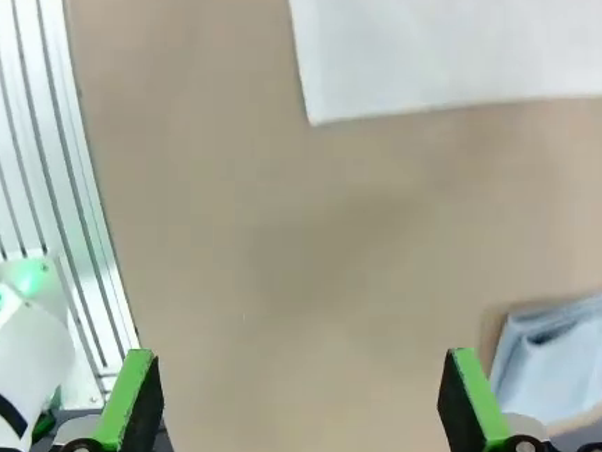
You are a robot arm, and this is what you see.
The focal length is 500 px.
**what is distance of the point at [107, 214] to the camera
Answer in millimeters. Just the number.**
414

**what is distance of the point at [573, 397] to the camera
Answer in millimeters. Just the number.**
545

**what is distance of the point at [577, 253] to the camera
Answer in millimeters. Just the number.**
488

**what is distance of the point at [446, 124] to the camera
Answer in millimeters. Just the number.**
418

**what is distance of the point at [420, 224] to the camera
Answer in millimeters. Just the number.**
451

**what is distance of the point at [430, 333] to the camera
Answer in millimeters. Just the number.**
500

